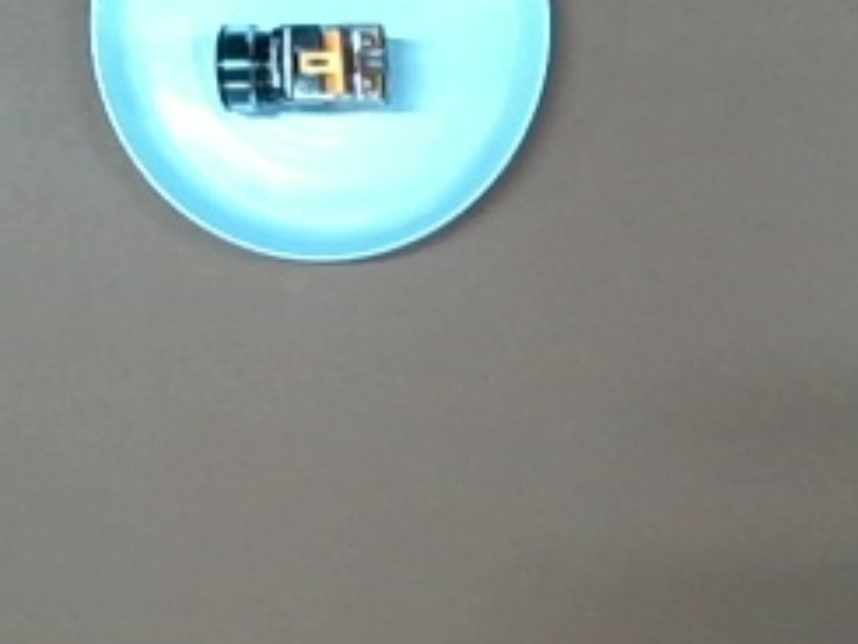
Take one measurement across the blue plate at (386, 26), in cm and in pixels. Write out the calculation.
Physical size ~ 18.5 cm
Opposite edges: (92, 26), (548, 26)
Size in the image = 548 - 92 = 456 px
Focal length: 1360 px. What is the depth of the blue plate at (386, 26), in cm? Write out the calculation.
Depth = focal length * physical size / size in the image = 1360 * 18.5 / 456 = 55.2 cm
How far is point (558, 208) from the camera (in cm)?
57.2
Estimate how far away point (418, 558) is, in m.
0.59
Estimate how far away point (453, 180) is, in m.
0.56
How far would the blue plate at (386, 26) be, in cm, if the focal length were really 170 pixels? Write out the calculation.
Depth = focal length * physical size / size in the image = 170 * 18.5 / 456 = 6.9 cm
